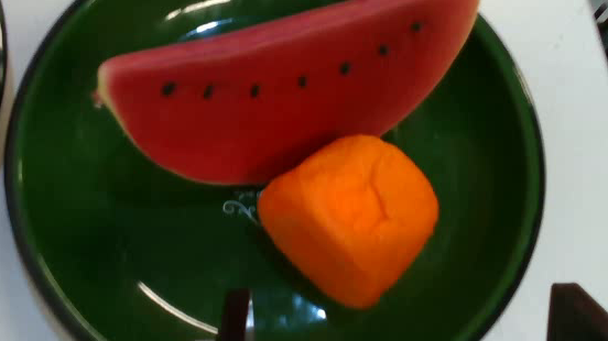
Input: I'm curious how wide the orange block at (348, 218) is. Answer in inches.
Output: 2.6 in
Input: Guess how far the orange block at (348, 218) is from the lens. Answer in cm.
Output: 24.1 cm
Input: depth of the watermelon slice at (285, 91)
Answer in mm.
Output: 256 mm
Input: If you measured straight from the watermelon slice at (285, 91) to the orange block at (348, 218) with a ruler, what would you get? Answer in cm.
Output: 5.5 cm
